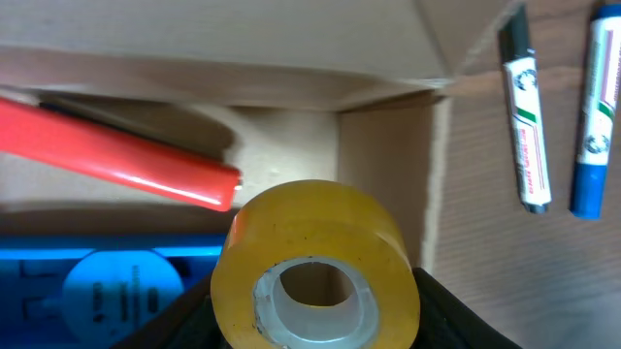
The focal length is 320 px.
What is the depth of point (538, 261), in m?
0.227
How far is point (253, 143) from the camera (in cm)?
17.6
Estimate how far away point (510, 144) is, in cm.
20.8
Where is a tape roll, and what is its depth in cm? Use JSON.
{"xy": [313, 284], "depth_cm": 19.2}
